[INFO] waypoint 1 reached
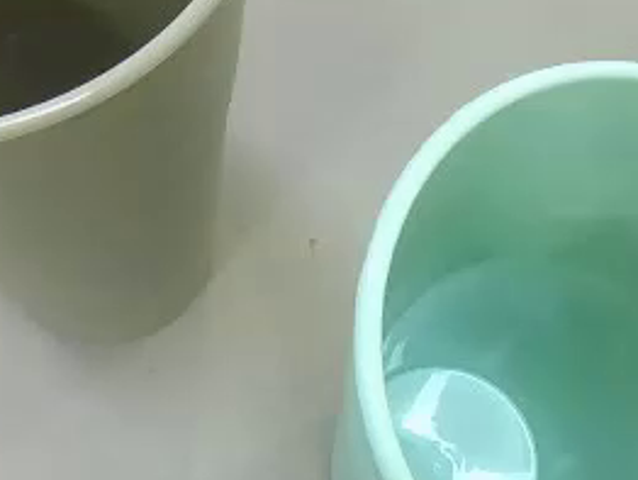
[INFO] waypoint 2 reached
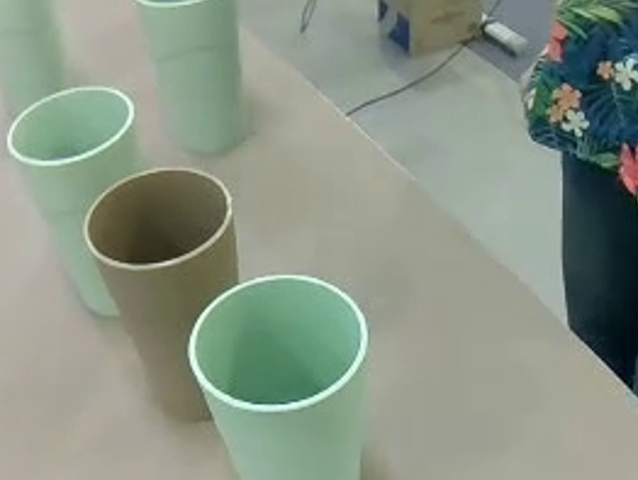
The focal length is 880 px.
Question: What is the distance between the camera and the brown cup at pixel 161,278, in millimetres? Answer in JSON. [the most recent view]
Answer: {"answer_mm": 477}

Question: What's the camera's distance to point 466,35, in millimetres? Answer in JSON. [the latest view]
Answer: {"answer_mm": 2669}

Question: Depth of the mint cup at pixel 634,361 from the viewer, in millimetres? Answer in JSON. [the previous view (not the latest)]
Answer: {"answer_mm": 189}

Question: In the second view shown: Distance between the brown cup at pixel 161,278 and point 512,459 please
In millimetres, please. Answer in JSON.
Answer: {"answer_mm": 258}

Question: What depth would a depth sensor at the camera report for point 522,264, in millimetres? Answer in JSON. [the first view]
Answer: {"answer_mm": 184}

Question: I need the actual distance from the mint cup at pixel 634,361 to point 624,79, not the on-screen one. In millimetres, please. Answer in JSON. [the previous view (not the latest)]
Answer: {"answer_mm": 91}

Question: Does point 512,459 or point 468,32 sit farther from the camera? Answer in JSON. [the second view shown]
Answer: {"answer": "point 468,32"}

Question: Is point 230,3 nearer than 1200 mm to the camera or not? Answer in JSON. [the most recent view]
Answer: {"answer": true}

